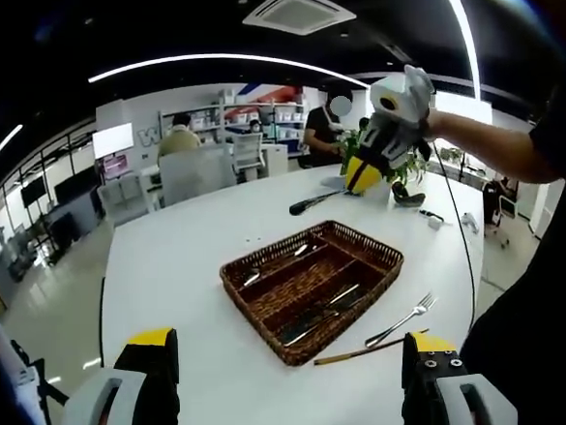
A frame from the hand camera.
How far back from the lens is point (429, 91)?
I'd say 173 mm.
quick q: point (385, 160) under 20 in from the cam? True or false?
True.
